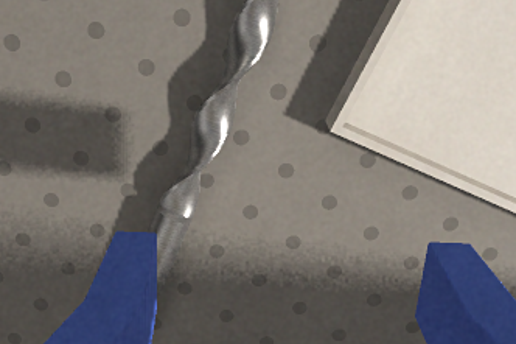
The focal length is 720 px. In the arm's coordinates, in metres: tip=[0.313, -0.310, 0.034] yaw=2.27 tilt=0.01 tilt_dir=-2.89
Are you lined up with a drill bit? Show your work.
Drill bit: at (212, 125)
Spot straight below the gripper: (269, 170)
Offset right in the image ≈ -0.018 m
Offset up in the image ≈ 0.017 m
Image right, in the arm's axes = (cos(yaw), sin(yaw)) = (cos(2.27), sin(2.27)) = (-0.644, 0.765)
Image up, in the arm's axes = (-sin(yaw), cos(yaw)) = (-0.765, -0.644)
Move = offset right × image right + offset up × image up = -0.018 × (-0.644, 0.765) + 0.017 × (-0.765, -0.644) = (-0.001, -0.025) m
Goal = tip + move = (0.313, -0.310) + (-0.001, -0.025) = (0.312, -0.335) m
Length of the move = √((-0.001)² + (-0.025)²) = 0.025 m
Lined up (within 0.02 m)? 0.025 ≥ 0.02, so no
